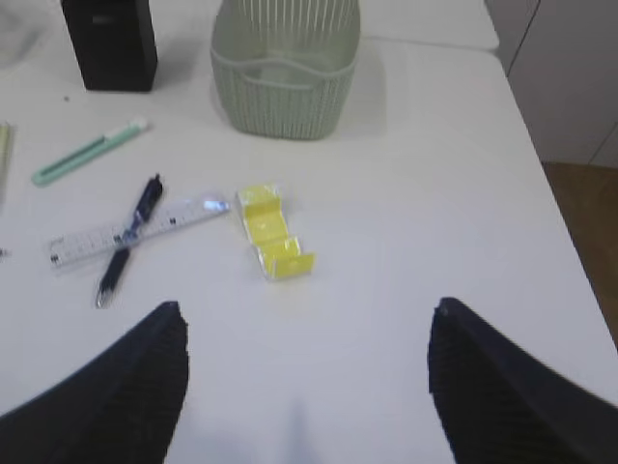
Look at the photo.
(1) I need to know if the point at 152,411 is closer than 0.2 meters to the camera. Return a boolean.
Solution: true
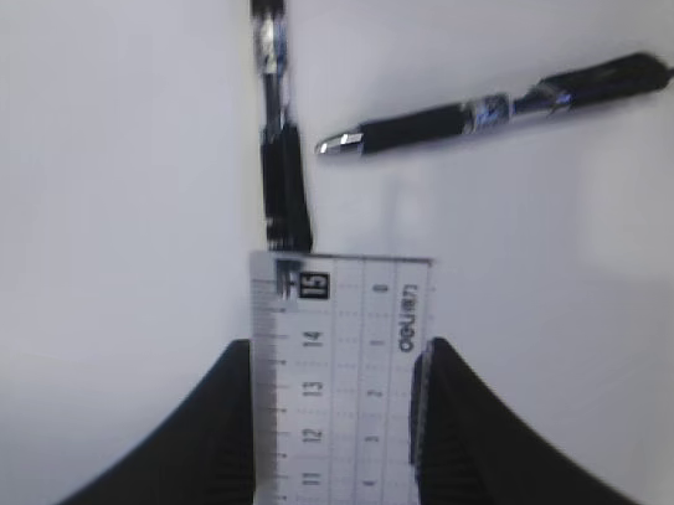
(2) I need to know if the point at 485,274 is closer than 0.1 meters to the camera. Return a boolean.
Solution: false
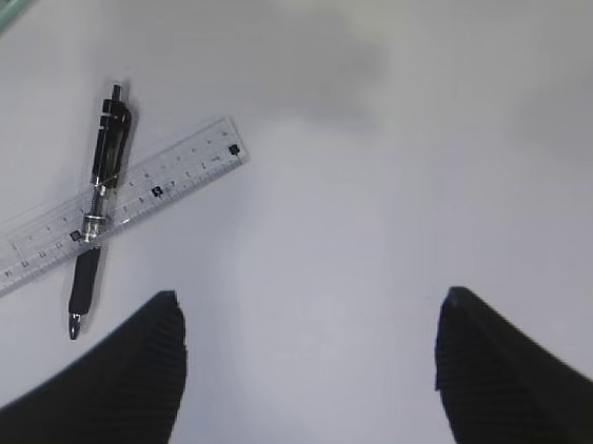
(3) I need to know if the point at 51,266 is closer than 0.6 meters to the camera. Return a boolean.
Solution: true
